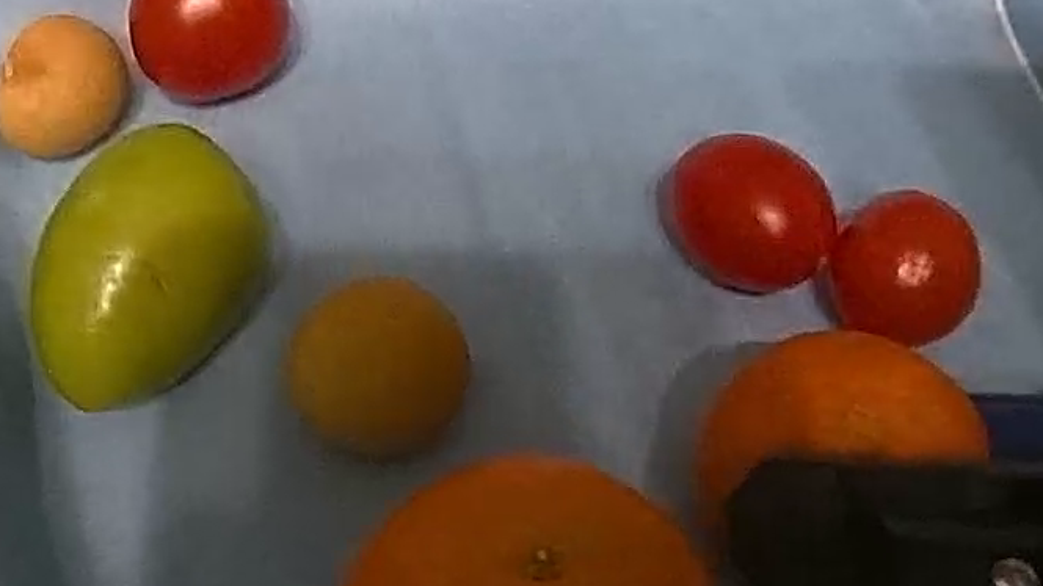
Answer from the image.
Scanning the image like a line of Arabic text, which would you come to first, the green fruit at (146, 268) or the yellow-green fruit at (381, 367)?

The yellow-green fruit

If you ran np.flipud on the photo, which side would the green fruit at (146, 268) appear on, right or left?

Left

